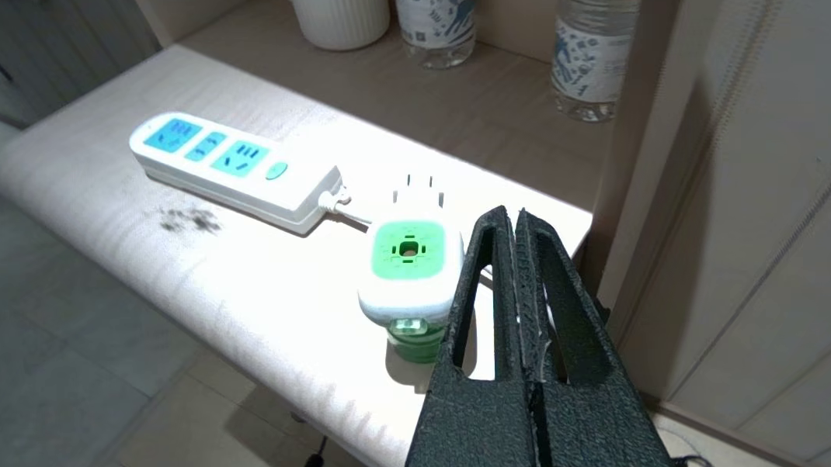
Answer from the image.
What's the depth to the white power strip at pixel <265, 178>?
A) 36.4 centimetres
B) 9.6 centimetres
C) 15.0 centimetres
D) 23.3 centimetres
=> A) 36.4 centimetres
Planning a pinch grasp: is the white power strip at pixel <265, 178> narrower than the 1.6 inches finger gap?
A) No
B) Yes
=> A) No
